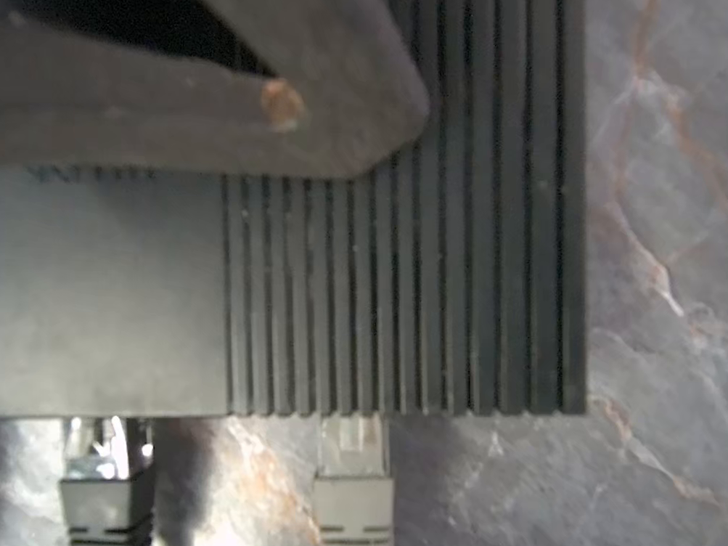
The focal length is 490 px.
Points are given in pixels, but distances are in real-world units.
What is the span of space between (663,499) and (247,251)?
8.8 cm

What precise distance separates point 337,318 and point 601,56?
0.07m

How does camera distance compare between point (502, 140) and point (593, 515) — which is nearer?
point (502, 140)

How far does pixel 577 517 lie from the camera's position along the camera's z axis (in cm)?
9.2

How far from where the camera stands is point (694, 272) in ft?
0.30

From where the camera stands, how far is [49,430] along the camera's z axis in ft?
0.32

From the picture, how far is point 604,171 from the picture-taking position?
0.09 metres

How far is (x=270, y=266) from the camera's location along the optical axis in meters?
0.07

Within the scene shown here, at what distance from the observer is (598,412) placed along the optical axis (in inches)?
3.64

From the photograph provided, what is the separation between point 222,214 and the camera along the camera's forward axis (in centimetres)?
7.1

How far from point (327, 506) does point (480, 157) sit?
0.06 meters

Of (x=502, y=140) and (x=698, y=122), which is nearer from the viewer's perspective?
(x=502, y=140)

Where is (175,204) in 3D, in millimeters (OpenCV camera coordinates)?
(-27, -9, 71)

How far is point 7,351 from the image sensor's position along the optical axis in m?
0.07

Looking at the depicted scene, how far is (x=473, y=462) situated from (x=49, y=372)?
0.07 m

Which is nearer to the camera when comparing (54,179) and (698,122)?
(54,179)

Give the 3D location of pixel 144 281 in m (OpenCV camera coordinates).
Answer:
(-0.032, 0.001, 0.071)

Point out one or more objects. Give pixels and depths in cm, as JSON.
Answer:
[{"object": "grey plug", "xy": [354, 497], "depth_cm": 7.8}, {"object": "black switch", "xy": [101, 301], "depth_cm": 7.2}]
